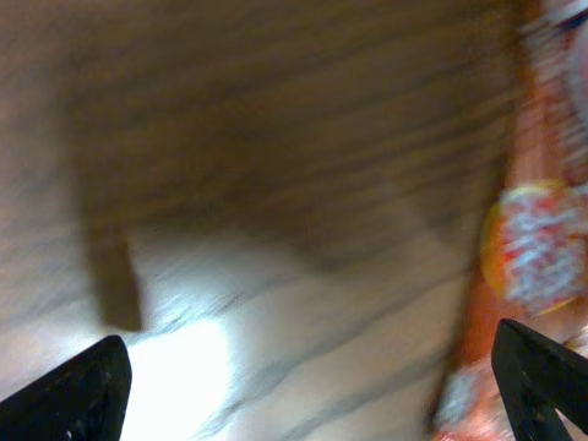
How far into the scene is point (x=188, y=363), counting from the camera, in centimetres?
It's 11.3 centimetres away.
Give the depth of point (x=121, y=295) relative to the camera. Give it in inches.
Close to 4.1 inches.
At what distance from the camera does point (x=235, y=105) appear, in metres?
0.098 metres or so.
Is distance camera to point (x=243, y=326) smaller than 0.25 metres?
Yes.
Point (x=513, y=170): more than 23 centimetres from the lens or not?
No.
